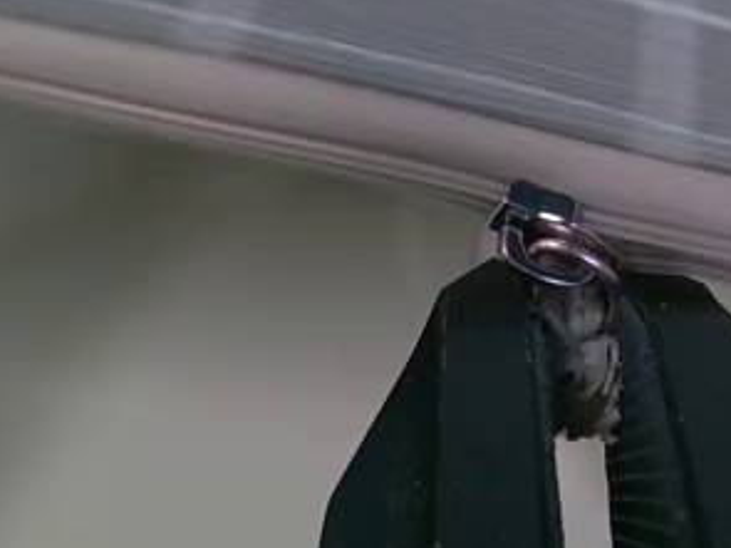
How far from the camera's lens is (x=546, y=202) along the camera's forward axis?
0.08m

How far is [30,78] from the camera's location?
0.09m

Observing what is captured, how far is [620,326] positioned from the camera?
78 mm

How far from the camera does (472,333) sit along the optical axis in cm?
7.7

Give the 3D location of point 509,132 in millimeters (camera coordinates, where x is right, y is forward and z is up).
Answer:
(13, 87, 13)

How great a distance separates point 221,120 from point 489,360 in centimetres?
3.4

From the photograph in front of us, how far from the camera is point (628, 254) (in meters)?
0.09

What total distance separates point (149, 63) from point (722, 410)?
0.187 ft

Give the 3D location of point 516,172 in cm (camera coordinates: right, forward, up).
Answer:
(1.4, 8.7, 0.9)

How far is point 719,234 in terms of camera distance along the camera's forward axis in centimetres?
8.5

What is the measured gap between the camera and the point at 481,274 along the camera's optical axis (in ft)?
0.27

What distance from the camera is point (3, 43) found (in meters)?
0.09

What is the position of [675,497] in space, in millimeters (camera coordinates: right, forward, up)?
(20, 64, -15)

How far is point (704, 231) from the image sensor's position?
0.281 feet

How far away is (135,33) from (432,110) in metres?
0.03
